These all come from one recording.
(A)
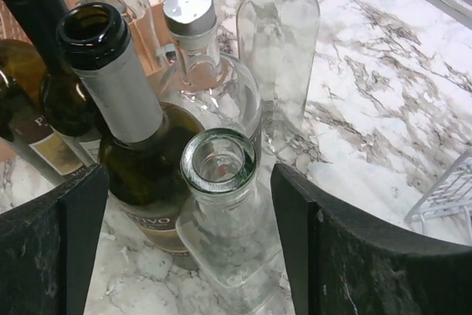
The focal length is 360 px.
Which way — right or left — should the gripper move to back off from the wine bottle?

Right

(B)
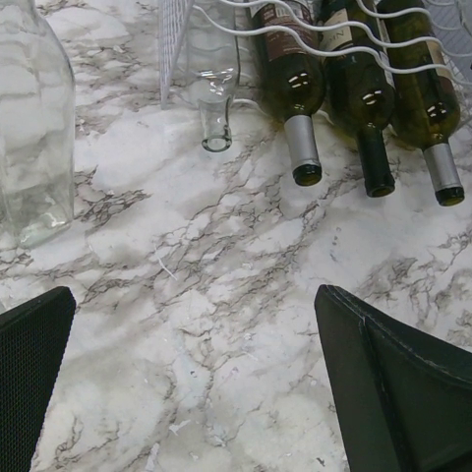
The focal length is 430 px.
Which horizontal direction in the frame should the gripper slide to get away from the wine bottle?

Left

